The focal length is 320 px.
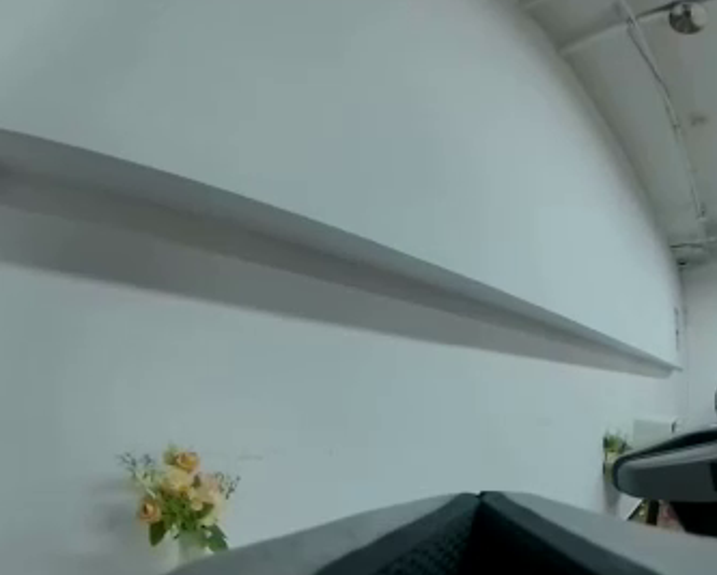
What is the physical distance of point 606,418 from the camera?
1454 millimetres

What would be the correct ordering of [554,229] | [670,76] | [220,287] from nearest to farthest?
[220,287] → [554,229] → [670,76]

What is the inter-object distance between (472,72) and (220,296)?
0.99 m

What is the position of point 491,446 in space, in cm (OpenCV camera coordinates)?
(42.2, 53.8, 93.9)

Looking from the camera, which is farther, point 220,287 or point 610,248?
point 610,248

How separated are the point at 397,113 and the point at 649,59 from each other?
1.74m

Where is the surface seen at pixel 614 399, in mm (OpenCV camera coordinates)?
(1621, 708, 1565)

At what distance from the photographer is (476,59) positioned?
99.4 centimetres

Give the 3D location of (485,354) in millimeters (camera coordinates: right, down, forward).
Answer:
(408, 217, 994)

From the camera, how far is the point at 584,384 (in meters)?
1.34

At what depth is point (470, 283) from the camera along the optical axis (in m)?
0.83

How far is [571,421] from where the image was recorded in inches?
48.57

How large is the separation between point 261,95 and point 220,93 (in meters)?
0.07

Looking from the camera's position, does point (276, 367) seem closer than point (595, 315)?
Yes

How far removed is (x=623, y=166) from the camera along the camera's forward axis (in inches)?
76.39

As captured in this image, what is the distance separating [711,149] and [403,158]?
319.6cm

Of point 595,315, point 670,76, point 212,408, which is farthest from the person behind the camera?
point 670,76

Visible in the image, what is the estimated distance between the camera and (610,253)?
4.714 feet

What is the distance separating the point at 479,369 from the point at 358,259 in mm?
535

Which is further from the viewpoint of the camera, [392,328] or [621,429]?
[621,429]

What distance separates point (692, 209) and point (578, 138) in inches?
93.80

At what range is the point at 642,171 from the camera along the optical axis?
2130mm

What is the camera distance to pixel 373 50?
0.75m
